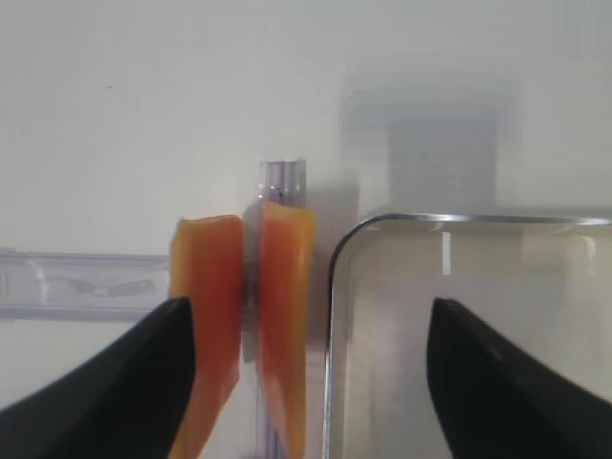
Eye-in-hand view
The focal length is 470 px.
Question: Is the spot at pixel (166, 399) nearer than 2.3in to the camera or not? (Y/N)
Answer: N

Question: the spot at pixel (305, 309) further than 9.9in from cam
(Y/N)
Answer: N

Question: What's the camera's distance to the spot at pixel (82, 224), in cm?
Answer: 24.2cm

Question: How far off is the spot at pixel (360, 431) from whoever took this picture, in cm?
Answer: 24.4cm

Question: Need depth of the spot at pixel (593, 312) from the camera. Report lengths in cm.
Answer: 23.1cm

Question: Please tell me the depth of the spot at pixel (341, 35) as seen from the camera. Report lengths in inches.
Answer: 8.9in

